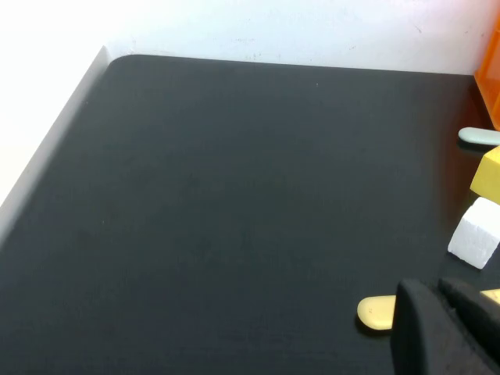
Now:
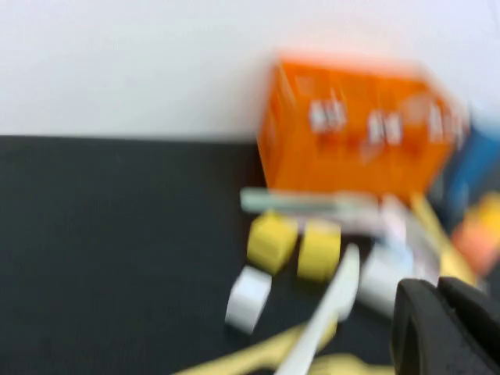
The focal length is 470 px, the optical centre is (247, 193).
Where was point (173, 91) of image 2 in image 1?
[383, 11]
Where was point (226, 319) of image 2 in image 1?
[450, 248]
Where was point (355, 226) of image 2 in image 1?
out of view
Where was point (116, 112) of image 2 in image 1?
[318, 35]
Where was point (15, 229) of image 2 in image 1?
[216, 131]
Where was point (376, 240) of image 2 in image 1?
out of view
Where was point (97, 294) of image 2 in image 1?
[297, 198]
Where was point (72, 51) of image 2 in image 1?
out of view
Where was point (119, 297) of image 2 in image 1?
[320, 205]
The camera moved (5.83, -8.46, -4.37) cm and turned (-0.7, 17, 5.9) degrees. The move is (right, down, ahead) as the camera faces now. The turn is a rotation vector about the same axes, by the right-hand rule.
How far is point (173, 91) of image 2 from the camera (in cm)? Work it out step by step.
In image 1: (383, 11)
Lens distortion: small
Corrected for the turn = (383, 11) rotated by (0.7, -17, -5.9) degrees = (222, 5)
Disparity in y = 5 − 91 = -86 px
Pixels from centre = 5 − 193 = -188 px
Depth = (focal length × move down − pixels from centre × move ahead) / disparity = (470 × (-8.46) − (-188) × (-4.37)) / (-86) = (-3976.2 − 821.56) / (-86) = -4797.76 / (-86) = 55.8 cm
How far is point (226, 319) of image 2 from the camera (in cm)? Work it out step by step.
In image 1: (450, 248)
Lens distortion: small
Corrected for the turn = (450, 248) rotated by (0.7, -17, -5.9) degrees = (303, 225)
Disparity in y = 225 − 319 = -94 px
Pixels from centre = 225 − 193 = 32 px
Depth = (focal length × move down − pixels from centre × move ahead) / disparity = (470 × (-8.46) − 32 × (-4.37)) / (-94) = (-3976.2 − (-139.84)) / (-94) = -3836.36 / (-94) = 40.8 cm
